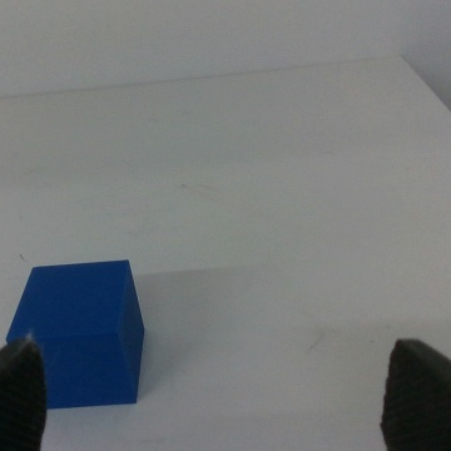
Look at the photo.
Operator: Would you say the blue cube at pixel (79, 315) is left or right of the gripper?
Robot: Pretty sure it's left.
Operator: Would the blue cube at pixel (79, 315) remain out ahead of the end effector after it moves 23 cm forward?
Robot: No.
